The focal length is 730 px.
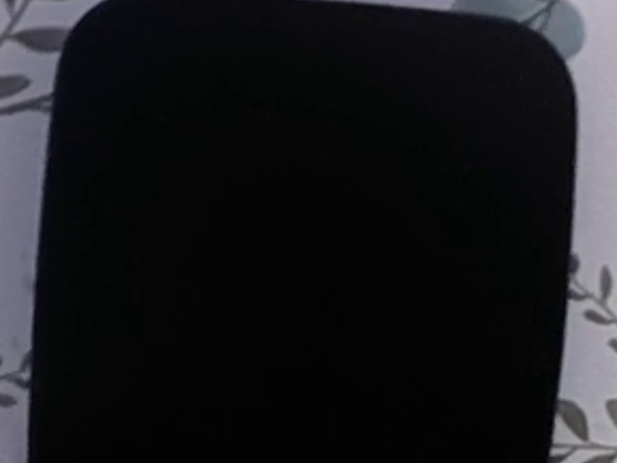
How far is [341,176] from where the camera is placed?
90mm

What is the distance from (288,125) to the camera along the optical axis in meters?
0.09

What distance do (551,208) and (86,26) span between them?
65mm

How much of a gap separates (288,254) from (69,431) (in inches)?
1.47

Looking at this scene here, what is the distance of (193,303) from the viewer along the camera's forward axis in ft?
0.30

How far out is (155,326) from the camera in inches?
3.56

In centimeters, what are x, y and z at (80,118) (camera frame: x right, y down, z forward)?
(-2.9, -1.4, 9.0)

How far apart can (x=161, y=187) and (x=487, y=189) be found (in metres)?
0.04

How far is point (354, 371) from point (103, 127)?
44mm

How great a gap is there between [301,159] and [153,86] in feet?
0.07

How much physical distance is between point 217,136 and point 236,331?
2.4cm

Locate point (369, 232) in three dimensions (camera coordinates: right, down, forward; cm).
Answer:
(0.8, 0.0, 9.0)

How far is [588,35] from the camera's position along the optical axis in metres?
0.10

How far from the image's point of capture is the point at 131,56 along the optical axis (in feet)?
0.29

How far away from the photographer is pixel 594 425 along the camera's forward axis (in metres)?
0.10

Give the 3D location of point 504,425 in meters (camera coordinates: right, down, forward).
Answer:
(0.026, 0.026, 0.092)

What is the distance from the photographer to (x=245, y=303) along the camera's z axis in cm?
9.0

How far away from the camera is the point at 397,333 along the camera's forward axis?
9.1 cm
